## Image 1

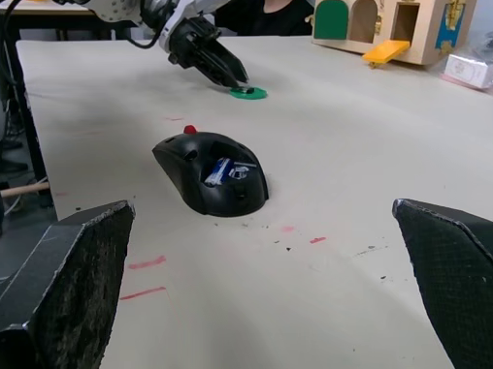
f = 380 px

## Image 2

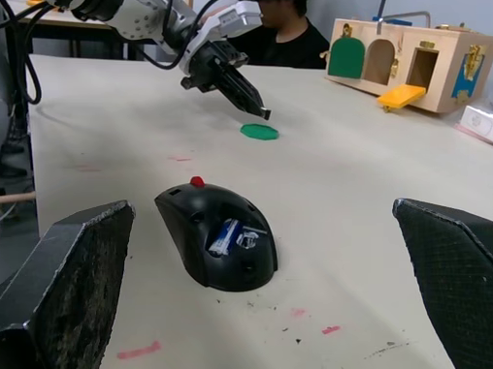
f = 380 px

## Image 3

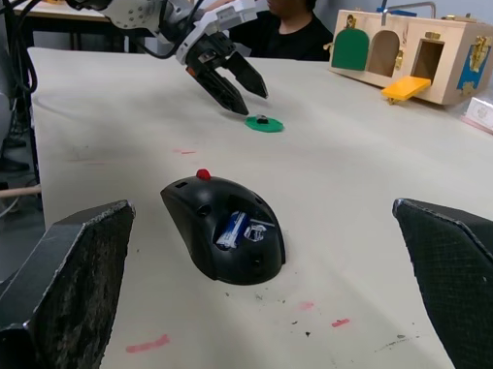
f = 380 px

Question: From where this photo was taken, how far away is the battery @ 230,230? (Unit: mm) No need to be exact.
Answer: 233

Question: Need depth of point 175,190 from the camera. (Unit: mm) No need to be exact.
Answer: 270

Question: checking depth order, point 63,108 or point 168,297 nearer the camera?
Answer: point 168,297

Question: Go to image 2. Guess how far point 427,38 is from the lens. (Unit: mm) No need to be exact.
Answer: 663

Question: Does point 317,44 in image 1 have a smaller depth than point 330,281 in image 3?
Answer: No

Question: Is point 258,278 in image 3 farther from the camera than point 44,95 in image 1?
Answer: No

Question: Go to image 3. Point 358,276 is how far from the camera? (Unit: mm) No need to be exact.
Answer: 238

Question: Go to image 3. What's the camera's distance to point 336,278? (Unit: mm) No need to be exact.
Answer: 233

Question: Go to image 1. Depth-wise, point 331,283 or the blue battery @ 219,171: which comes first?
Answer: point 331,283

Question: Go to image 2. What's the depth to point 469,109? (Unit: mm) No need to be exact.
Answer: 625

